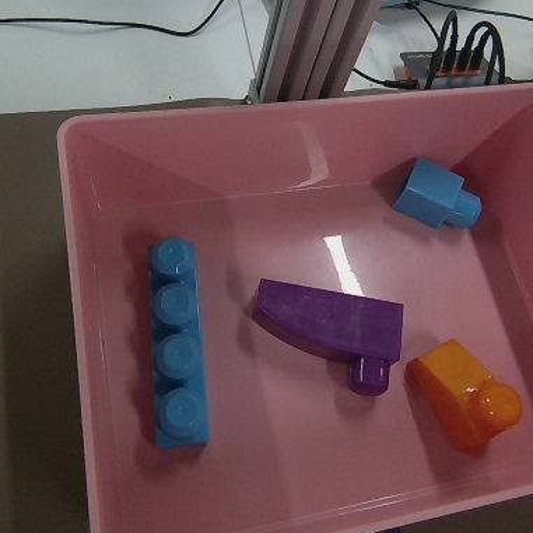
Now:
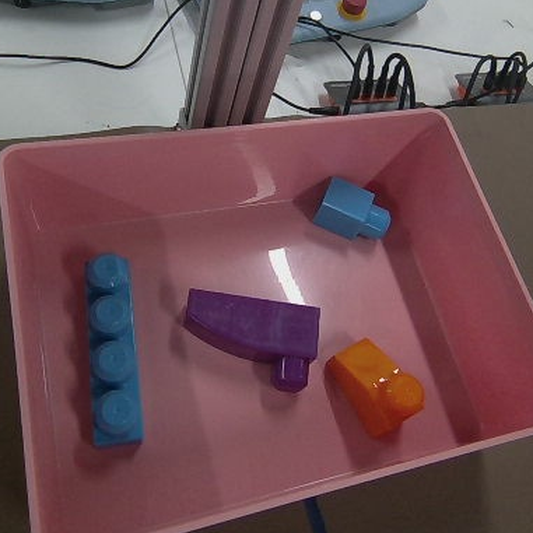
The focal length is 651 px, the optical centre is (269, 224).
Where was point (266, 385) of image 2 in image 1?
[341, 387]
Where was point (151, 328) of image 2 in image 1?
[217, 319]
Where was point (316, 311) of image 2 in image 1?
[399, 308]
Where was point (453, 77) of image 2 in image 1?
out of view
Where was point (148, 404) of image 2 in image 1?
[214, 403]
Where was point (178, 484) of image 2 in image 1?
[245, 492]
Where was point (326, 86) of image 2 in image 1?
[402, 57]
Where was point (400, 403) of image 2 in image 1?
[494, 416]
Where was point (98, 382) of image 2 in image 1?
[162, 378]
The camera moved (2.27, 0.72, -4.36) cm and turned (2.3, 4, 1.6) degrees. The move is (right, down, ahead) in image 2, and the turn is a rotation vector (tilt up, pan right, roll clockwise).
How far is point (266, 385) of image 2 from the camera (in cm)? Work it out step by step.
In image 1: (341, 387)
Lens distortion: small
With the camera's turn undone = (341, 387) rotated by (-2.3, -4, -1.6) degrees = (301, 413)
Shift in x = 301 - 266 = 35 px
Pixels from centre = 301 - 269 = 32 px
Depth = (focal length * move right - pixels from centre * move ahead) / shift = (651 * 2.27 - 32 * (-4.36)) / 35 = (1477.77 - (-139.52)) / 35 = 1617.29 / 35 = 46.2 cm
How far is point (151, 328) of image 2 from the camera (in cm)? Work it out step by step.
In image 1: (217, 319)
Lens distortion: small
With the camera's turn undone = (217, 319) rotated by (-2.3, -4, -1.6) degrees = (174, 349)
Shift in x = 174 - 151 = 23 px
Pixels from centre = 174 - 269 = -95 px
Depth = (focal length * move right - pixels from centre * move ahead) / shift = (651 * 2.27 - (-95) * (-4.36)) / 23 = (1477.77 - 414.2) / 23 = 1063.57 / 23 = 46.2 cm
